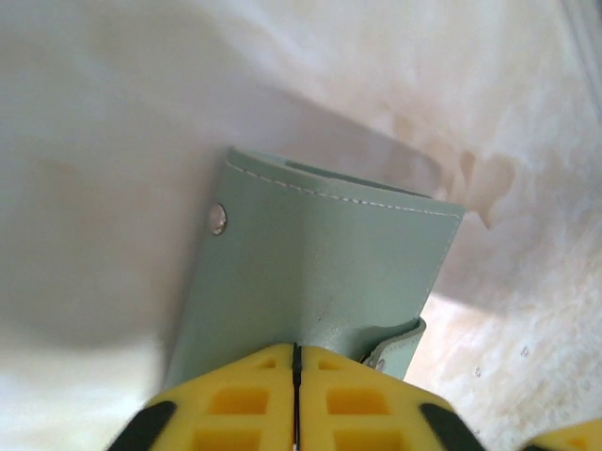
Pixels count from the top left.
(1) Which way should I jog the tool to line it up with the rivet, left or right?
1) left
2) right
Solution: 1
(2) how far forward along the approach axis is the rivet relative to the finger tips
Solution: 0.6 cm
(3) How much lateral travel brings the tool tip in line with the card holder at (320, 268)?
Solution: 0.5 cm to the right
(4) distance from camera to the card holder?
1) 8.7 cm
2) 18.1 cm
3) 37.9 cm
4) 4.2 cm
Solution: 1
